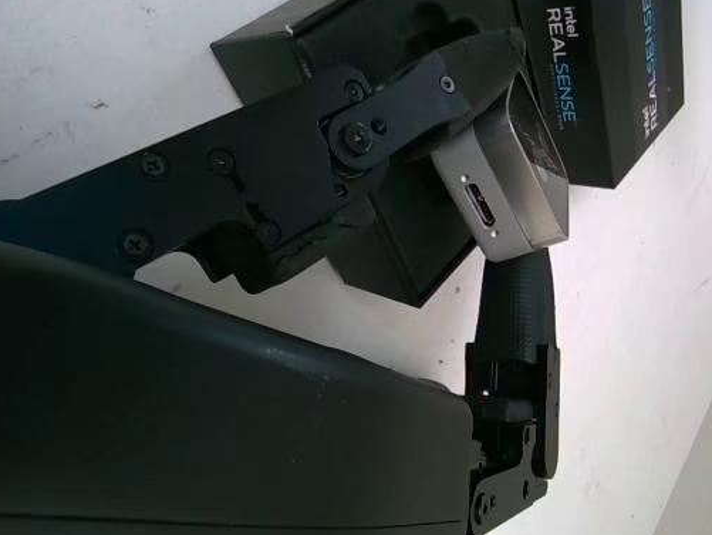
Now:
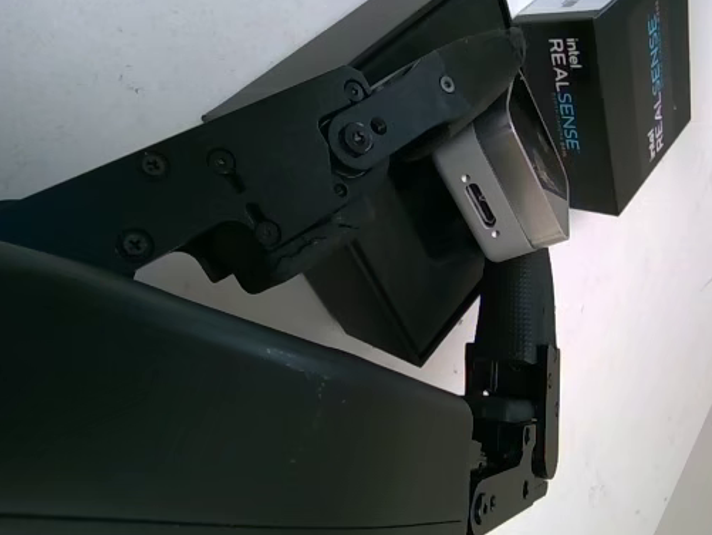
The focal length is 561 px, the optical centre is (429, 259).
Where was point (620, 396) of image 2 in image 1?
[615, 390]
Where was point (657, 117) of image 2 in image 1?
[651, 95]
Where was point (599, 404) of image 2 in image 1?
[594, 395]
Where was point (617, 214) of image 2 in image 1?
[613, 187]
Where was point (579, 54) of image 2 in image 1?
[576, 23]
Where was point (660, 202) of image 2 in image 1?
[653, 196]
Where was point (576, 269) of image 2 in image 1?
[572, 252]
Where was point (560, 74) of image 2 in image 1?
[557, 44]
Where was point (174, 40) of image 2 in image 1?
out of view
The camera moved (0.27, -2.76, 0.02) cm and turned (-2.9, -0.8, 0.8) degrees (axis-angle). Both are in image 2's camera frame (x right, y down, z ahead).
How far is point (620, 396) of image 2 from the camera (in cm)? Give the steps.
In image 1: (615, 390)
Lens distortion: small
Corrected for the turn = (615, 390) rotated by (2.9, 0.8, -0.8) degrees = (623, 358)
Disparity in y = 358 - 396 = -38 px
Pixels from centre = 358 - 259 = 99 px
Depth = (focal length * move down - pixels from centre * move ahead) / disparity = (561 * (-2.76) - 99 * 0.02) / (-38) = (-1548.36 - 1.98) / (-38) = -1550.34 / (-38) = 40.8 cm
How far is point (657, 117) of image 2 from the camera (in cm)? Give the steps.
In image 1: (651, 95)
Lens distortion: small
Corrected for the turn = (651, 95) rotated by (2.9, 0.8, -0.8) degrees = (661, 59)
Disparity in y = 59 - 117 = -58 px
Pixels from centre = 59 - 259 = -200 px
Depth = (focal length * move down - pixels from centre * move ahead) / disparity = (561 * (-2.76) - (-200) * 0.02) / (-58) = (-1548.36 - (-4)) / (-58) = -1544.36 / (-58) = 26.6 cm
